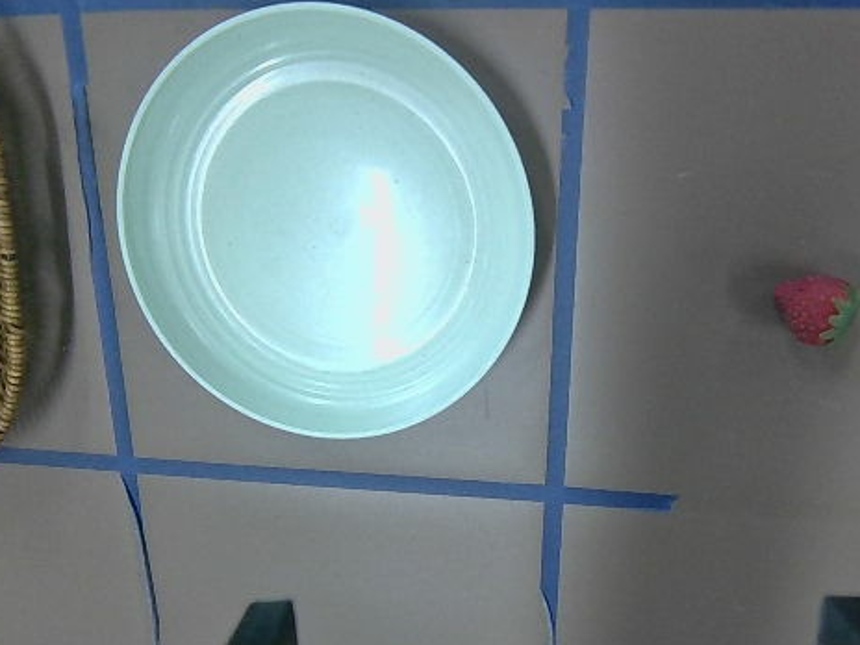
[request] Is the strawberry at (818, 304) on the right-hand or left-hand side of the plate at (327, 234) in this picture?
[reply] Right.
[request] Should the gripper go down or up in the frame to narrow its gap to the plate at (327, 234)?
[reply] Up.
